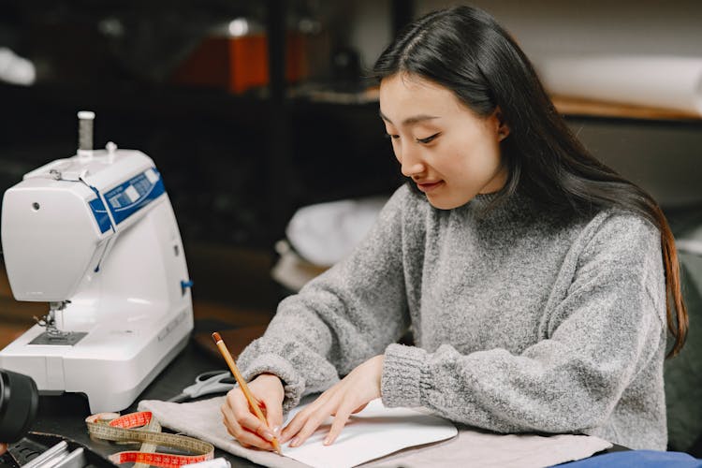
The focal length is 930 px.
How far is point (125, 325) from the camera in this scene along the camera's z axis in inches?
56.0

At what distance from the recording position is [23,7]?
3.88m

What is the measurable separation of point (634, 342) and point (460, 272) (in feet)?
1.06

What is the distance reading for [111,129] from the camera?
381 cm

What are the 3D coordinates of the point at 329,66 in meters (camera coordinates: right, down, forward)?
(-0.07, -0.56, 3.10)

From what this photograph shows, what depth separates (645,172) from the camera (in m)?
2.59

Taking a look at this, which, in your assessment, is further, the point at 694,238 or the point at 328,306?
the point at 694,238

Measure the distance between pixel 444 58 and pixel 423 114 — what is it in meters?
0.08

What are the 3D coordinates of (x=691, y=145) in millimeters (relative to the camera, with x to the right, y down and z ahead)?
(924, -240, 2514)

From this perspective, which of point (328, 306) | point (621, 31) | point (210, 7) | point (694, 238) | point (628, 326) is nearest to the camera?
point (628, 326)

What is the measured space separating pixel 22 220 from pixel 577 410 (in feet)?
2.54

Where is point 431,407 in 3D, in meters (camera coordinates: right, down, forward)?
(0.10, 0.22, 1.19)

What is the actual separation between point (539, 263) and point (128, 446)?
0.63 metres

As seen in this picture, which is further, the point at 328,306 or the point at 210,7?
the point at 210,7

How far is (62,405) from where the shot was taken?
52.0 inches

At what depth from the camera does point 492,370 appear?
1.17 metres

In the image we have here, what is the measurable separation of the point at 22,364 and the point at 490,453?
0.66m

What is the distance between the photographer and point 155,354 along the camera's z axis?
4.63 ft

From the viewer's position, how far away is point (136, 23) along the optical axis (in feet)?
11.1

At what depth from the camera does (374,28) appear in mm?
3068

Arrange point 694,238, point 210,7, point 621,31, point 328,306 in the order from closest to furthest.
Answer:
point 328,306
point 694,238
point 621,31
point 210,7

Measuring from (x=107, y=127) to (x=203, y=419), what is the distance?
2.77 meters

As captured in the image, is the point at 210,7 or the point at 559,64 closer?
the point at 559,64
